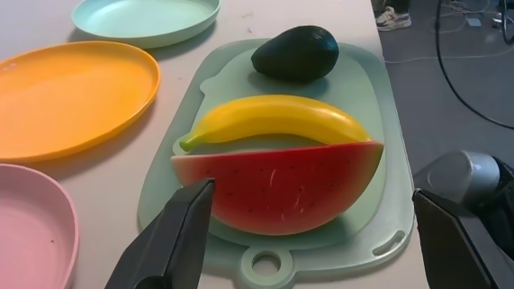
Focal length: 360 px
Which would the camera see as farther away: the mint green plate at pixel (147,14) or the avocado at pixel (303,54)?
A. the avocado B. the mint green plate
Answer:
B
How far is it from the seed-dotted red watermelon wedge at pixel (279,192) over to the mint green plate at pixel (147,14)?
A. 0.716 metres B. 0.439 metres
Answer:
B
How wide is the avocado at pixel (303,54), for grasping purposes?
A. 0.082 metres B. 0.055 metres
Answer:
B
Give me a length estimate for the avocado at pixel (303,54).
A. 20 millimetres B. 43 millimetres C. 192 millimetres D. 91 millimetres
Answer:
D
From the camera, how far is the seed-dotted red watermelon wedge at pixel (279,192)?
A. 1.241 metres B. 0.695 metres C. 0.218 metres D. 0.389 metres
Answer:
C
